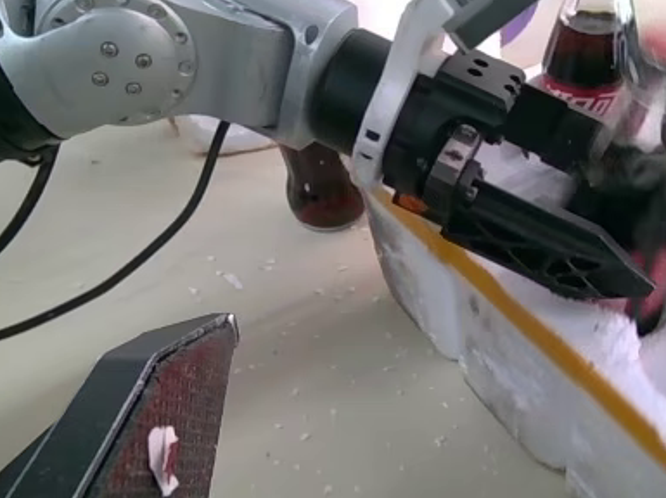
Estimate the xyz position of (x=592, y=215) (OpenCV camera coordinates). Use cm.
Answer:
(9.7, -1.3, 25.1)

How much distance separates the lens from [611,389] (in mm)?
220

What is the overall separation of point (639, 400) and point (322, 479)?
0.526 feet

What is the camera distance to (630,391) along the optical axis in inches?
8.57

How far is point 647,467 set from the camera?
0.699 feet

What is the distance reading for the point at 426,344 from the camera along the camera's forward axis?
1.224 ft

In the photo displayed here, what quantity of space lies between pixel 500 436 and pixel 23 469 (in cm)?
28.7

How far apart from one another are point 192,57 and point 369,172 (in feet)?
0.234

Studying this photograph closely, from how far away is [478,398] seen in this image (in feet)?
1.112

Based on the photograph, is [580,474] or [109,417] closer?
[109,417]

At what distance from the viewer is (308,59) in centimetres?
24.0

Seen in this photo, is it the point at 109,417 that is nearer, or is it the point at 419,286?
the point at 109,417

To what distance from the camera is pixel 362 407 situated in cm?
34.9

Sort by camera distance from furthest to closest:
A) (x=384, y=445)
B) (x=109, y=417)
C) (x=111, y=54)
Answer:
(x=384, y=445) > (x=111, y=54) > (x=109, y=417)

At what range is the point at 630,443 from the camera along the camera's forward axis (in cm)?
21.6

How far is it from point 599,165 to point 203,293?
26.7cm

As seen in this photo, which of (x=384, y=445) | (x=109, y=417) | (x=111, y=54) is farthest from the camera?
(x=384, y=445)

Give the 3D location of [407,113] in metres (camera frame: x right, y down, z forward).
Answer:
(0.025, -0.046, 0.234)

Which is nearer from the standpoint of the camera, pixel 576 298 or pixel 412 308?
pixel 576 298

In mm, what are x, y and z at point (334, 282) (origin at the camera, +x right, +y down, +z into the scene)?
(1, 22, 428)

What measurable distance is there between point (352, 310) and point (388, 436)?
0.095 metres

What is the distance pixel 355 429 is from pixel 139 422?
28.2 centimetres

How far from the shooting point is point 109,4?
22.7 centimetres
